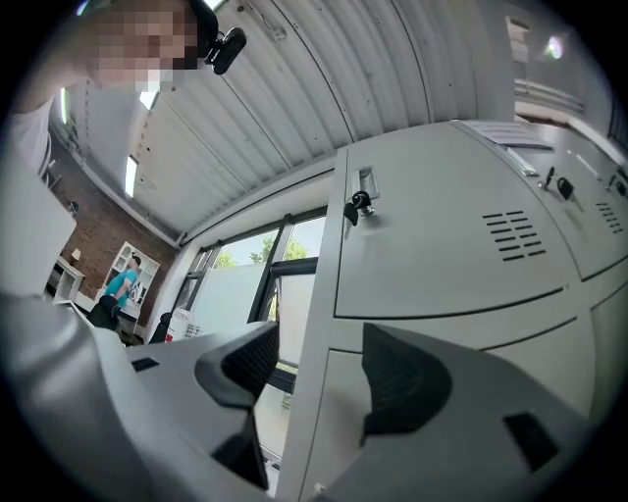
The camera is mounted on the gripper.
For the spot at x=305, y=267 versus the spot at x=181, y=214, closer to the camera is the spot at x=305, y=267.
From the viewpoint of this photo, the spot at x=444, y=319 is 9.5 centimeters away.
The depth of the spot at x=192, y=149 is 130.5 centimeters.
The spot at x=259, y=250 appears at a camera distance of 178.4 centimeters.
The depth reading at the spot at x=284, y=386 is 71.0 centimeters.
